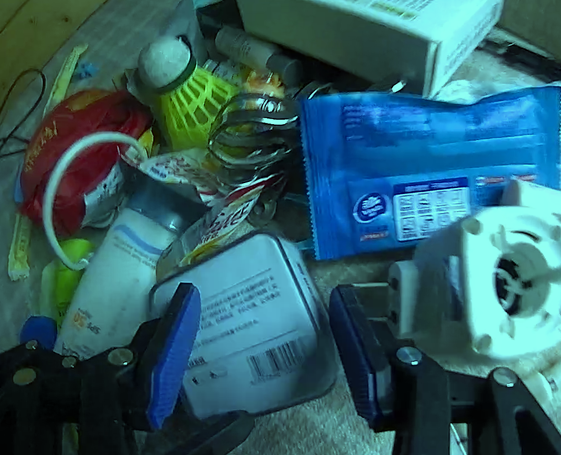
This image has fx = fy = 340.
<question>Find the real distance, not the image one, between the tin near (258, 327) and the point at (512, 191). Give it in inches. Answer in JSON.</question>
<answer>{"result_in": 4.5}</answer>
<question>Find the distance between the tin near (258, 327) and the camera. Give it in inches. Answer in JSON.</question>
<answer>{"result_in": 4.5}</answer>
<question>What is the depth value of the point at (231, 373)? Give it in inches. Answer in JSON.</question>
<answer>{"result_in": 4.6}</answer>
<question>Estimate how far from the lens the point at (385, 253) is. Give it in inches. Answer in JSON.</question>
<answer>{"result_in": 5.7}</answer>
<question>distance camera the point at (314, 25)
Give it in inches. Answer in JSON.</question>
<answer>{"result_in": 5.4}</answer>
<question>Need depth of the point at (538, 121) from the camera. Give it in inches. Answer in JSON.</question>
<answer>{"result_in": 4.3}</answer>
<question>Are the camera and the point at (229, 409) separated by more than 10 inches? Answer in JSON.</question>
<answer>{"result": false}</answer>
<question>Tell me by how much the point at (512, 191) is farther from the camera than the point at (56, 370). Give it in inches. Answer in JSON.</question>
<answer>{"result_in": 1.8}</answer>
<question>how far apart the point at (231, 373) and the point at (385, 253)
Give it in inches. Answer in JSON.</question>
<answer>{"result_in": 3.2}</answer>
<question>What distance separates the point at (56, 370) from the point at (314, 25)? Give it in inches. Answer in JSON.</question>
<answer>{"result_in": 6.6}</answer>
